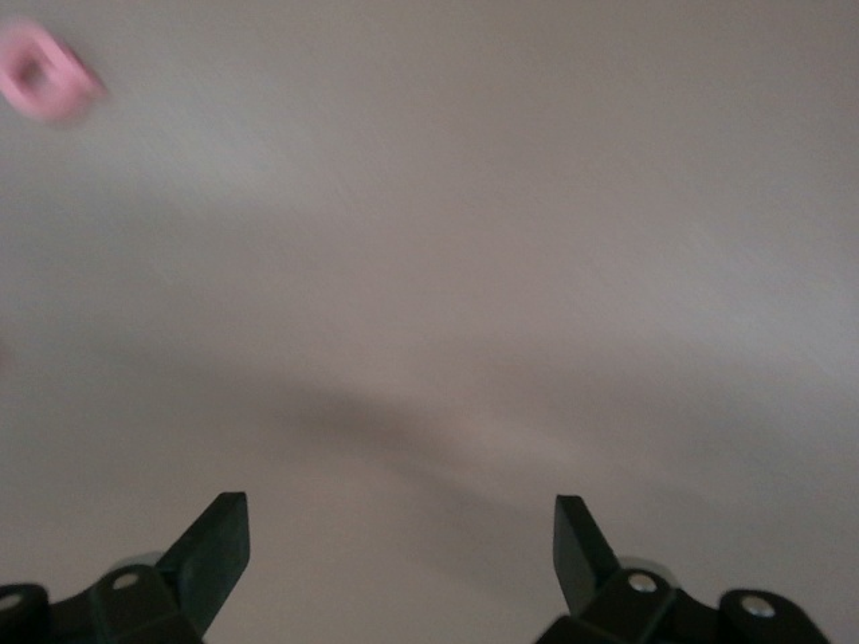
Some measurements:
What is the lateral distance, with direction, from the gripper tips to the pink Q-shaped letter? left by 154 mm
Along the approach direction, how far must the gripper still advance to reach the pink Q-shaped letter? 69 mm
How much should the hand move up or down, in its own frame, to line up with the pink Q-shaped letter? up by 160 mm
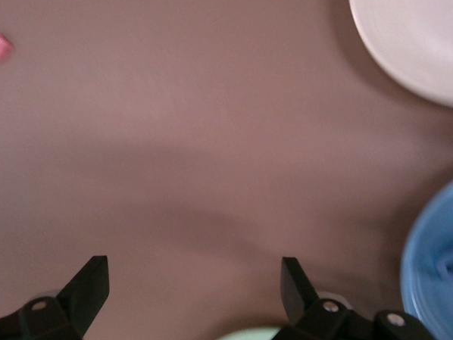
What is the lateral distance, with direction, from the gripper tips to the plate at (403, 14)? right by 160 mm
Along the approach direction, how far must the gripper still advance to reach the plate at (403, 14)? 81 mm
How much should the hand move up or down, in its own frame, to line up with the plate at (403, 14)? up by 172 mm
